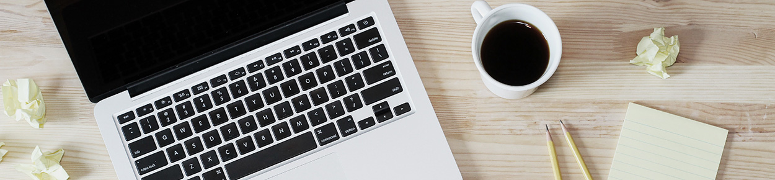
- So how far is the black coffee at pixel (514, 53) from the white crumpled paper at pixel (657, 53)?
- 15.2 centimetres
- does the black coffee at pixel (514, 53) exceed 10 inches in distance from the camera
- yes
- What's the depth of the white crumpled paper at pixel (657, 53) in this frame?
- 65.6 centimetres
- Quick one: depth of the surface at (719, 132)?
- 65.7 centimetres
